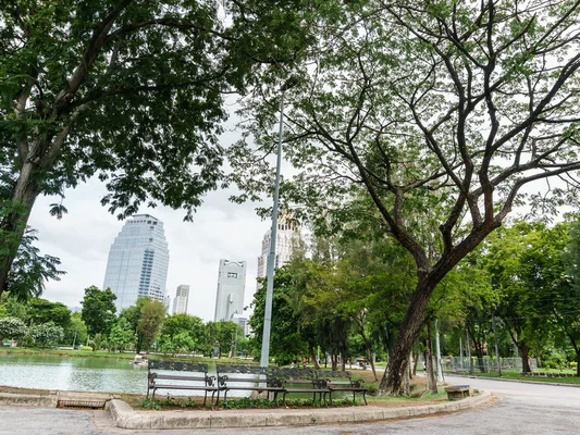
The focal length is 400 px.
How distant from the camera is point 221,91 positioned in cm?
1321

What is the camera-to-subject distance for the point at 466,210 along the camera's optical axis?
16368 millimetres

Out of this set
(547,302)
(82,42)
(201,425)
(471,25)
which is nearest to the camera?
(201,425)

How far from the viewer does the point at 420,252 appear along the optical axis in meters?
12.5

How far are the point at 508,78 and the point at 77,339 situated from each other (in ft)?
249

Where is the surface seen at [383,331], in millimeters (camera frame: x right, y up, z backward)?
(4960, -6027, -21003)

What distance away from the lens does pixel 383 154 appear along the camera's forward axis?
1410 cm

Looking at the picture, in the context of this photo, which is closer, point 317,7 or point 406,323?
point 317,7

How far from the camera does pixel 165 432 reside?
5538 millimetres

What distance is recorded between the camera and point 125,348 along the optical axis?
7209 centimetres

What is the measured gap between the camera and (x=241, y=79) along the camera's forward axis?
12.6 m

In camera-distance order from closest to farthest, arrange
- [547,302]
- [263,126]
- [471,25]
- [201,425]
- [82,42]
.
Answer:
[201,425], [471,25], [82,42], [263,126], [547,302]

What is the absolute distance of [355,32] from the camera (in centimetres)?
1052

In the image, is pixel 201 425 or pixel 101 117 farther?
pixel 101 117

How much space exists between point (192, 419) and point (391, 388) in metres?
7.65

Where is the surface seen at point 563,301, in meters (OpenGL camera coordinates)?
(21.75, -6.71, -31.68)

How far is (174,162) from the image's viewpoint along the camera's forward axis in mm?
14382

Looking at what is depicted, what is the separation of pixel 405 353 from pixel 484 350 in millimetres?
72692

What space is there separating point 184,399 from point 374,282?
8831 millimetres

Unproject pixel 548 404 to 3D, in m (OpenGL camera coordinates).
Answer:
(8.05, -5.80, -12.36)

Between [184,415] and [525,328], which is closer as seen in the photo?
[184,415]

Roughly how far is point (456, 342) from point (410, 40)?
55.8m

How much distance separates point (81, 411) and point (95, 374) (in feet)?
67.5
